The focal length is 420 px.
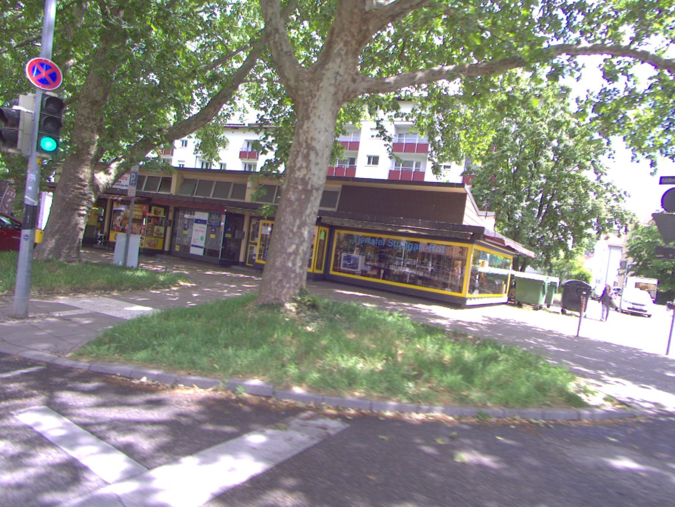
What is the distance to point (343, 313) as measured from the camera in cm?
815

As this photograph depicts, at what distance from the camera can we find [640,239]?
57.5 meters

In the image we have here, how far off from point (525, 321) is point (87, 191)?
40.7 ft

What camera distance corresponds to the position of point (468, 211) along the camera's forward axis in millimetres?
14560

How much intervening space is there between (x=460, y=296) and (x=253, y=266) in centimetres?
895

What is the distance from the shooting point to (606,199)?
2315 centimetres

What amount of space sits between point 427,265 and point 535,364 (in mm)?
10068

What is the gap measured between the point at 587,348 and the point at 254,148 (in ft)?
27.8

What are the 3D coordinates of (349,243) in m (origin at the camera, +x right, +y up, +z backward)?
(0.48, 0.37, -16.66)

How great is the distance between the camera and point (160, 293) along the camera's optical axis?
968 centimetres

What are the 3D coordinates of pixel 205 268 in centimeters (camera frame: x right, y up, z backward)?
(-526, -57, -1699)

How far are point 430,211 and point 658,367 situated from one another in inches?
321

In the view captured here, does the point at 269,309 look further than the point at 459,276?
No

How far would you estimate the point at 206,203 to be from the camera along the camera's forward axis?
17.8 meters

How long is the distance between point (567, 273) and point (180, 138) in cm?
3827

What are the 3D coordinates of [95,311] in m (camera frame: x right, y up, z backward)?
(-4.13, -0.96, -7.40)

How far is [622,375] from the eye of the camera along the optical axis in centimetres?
712

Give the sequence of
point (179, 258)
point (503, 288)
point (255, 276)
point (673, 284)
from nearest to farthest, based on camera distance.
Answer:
point (255, 276), point (503, 288), point (179, 258), point (673, 284)

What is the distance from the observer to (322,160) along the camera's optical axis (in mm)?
7003

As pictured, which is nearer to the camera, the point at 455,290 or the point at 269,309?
the point at 269,309

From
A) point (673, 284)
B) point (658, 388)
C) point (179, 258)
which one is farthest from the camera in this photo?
point (673, 284)

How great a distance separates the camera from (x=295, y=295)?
276 inches
